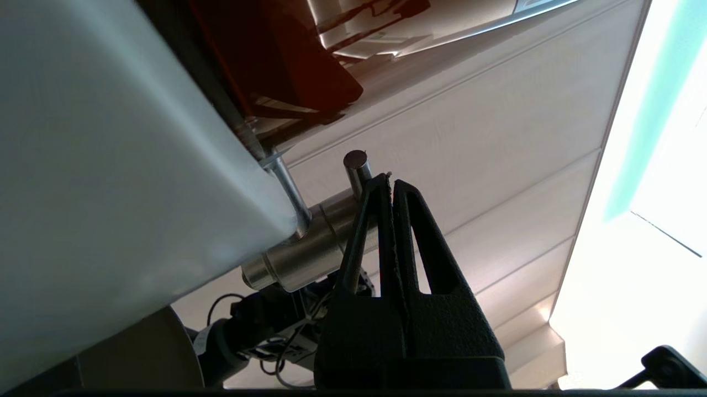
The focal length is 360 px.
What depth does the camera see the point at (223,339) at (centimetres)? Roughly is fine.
About 46 centimetres
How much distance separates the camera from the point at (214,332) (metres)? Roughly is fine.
About 0.46 metres
